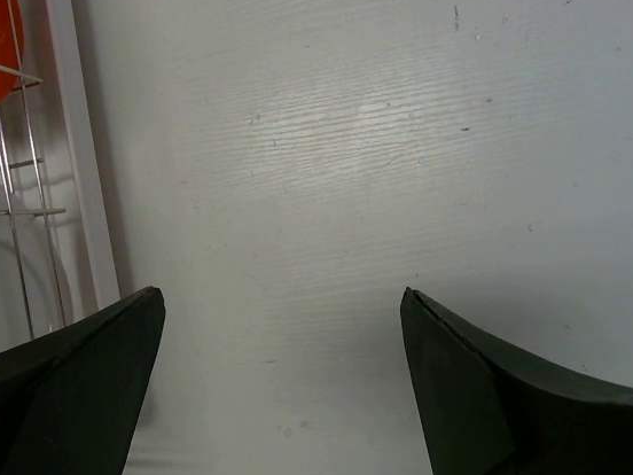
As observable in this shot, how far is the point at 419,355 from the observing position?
0.131 metres

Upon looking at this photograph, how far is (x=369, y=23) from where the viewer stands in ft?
0.968

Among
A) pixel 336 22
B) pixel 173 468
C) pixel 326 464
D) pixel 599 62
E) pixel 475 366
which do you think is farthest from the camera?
pixel 173 468

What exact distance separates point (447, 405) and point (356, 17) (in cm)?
26.5

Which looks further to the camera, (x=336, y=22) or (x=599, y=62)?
(x=336, y=22)

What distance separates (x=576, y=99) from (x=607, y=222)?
2.99 inches

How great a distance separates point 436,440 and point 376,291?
197 millimetres

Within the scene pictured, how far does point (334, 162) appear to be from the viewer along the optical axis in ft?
1.013

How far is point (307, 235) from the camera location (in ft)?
1.042

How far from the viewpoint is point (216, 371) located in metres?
0.344

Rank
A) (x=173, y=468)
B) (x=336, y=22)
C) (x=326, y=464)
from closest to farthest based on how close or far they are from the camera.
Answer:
1. (x=336, y=22)
2. (x=326, y=464)
3. (x=173, y=468)

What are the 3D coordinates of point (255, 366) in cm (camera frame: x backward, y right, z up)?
(-33.6, -4.7, -9.8)

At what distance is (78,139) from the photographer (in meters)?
0.313

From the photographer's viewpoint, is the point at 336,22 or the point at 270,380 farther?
the point at 270,380

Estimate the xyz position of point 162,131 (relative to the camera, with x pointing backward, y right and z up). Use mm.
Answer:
(-335, -116, 80)

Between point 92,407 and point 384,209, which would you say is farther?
point 384,209

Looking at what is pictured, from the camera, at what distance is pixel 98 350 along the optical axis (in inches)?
3.91

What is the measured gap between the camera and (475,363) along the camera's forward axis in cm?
8.9

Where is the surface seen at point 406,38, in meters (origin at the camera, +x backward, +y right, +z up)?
(-0.291, 0.057, 0.127)

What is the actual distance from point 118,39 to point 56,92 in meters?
0.062

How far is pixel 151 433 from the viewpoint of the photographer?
36.3 centimetres

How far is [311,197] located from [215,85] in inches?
4.23

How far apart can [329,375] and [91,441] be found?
24.1 centimetres
